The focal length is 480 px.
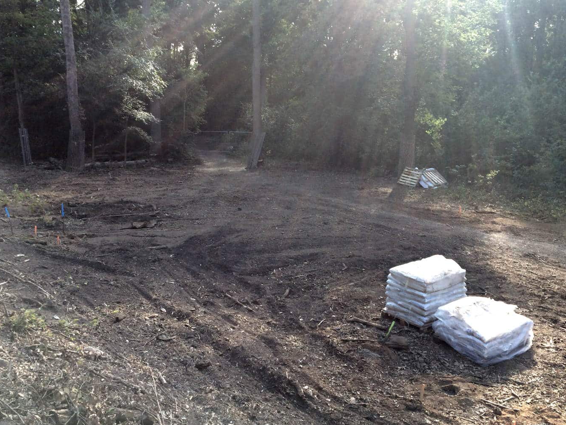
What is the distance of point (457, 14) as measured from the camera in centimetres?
1665

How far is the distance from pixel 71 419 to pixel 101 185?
1267 centimetres

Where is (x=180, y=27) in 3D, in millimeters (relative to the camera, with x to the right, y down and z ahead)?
(-5239, -9449, 24341)

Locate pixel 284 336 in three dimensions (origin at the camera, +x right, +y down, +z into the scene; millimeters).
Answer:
(17, 1440, 5547)

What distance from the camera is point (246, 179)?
1684cm

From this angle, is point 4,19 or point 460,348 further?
point 4,19

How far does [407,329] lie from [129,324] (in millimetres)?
3284

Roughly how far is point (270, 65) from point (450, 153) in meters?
12.7

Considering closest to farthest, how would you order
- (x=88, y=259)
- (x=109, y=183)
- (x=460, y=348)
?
(x=460, y=348), (x=88, y=259), (x=109, y=183)

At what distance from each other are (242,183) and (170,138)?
7.56m

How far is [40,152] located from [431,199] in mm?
14978

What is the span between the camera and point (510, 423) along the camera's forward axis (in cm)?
400

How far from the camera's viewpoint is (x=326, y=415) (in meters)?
4.07

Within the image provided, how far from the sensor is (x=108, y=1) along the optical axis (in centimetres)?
2249

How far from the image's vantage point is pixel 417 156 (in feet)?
57.3

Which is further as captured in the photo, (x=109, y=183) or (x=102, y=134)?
(x=102, y=134)

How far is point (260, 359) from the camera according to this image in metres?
4.93

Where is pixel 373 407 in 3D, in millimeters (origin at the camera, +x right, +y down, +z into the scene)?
(796, 1716, 4186)

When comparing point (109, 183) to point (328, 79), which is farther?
point (328, 79)

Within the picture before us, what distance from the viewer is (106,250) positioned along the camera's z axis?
8.17 meters

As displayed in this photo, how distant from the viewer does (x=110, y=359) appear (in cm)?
447

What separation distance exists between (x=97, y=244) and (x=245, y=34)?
23114mm

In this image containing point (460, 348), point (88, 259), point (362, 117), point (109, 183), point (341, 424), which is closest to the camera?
point (341, 424)
